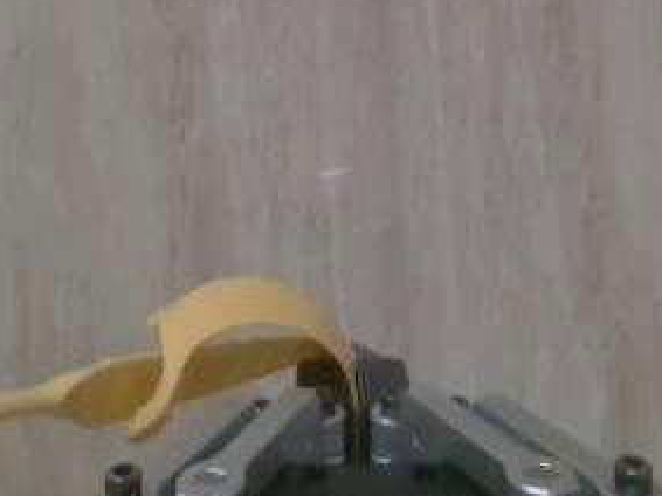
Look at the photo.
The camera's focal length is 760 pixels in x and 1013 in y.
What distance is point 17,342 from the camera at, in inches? 14.1 in.
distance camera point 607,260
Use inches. 13.5 in.
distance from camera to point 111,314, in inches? 14.0 in.
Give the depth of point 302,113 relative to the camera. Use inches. 14.0 in.
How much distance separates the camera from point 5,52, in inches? 14.5 in.
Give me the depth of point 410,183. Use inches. 13.8 in.
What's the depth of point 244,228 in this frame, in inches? 13.9 in.
